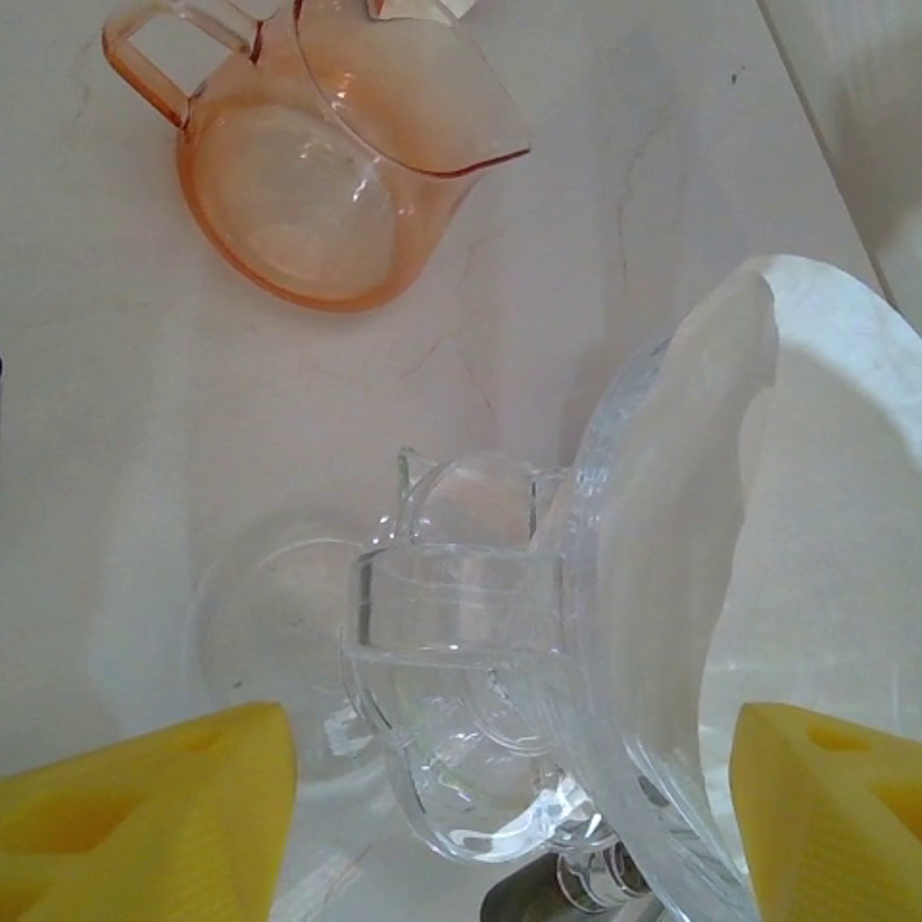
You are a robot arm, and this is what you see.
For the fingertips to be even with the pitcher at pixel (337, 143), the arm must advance 0.280 meters.
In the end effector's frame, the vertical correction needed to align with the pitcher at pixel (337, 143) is 0.055 meters up.
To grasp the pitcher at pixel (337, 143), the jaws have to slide left.
